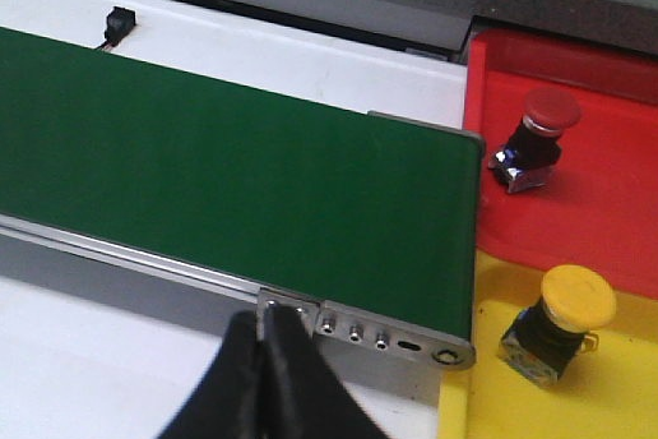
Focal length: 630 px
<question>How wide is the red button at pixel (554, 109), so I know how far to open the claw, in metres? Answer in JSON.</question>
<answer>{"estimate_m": 0.036}</answer>
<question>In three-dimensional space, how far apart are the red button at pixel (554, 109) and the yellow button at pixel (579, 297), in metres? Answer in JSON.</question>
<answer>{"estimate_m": 0.148}</answer>
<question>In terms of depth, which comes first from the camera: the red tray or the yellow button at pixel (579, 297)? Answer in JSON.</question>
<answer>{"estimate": "yellow button"}</answer>
